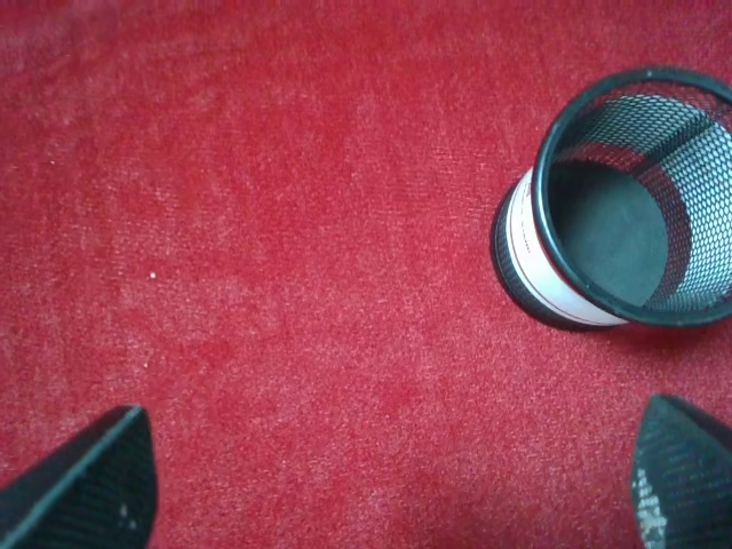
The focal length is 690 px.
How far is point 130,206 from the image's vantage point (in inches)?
12.50

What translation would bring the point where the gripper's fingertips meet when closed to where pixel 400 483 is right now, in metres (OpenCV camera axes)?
(0.009, 0.059, 0.180)

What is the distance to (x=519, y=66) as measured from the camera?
13.11 inches

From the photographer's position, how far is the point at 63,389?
305 millimetres

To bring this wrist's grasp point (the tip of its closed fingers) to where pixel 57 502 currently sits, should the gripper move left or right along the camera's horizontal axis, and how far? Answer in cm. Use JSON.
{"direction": "left", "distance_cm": 4.4}

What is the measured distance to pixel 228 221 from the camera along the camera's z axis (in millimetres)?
318

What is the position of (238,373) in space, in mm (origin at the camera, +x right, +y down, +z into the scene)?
(-59, 42, 308)

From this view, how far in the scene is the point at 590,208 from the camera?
314 millimetres

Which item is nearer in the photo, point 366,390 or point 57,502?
point 57,502

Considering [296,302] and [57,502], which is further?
[296,302]

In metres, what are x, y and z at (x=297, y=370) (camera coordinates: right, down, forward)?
(-0.033, 0.041, 0.309)

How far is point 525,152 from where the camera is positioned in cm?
32.6

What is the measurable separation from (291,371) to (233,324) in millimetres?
33

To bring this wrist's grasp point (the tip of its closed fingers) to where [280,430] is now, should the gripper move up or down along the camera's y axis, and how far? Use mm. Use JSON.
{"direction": "down", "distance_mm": 37}

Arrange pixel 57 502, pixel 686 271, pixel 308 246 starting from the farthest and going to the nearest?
1. pixel 308 246
2. pixel 686 271
3. pixel 57 502

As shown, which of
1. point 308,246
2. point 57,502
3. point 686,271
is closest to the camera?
point 57,502

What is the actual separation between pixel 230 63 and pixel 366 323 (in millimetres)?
138

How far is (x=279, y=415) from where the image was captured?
30.6 centimetres

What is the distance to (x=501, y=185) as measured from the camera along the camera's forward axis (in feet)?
1.062

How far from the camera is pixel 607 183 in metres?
0.315

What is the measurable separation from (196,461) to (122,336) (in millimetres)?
64

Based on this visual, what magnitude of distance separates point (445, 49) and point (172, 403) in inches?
8.13

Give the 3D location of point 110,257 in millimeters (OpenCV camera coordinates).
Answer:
(-118, -9, 314)

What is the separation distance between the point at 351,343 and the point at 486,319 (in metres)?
0.062

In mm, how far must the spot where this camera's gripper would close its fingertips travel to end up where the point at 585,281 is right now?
121

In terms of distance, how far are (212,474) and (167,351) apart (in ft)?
0.186
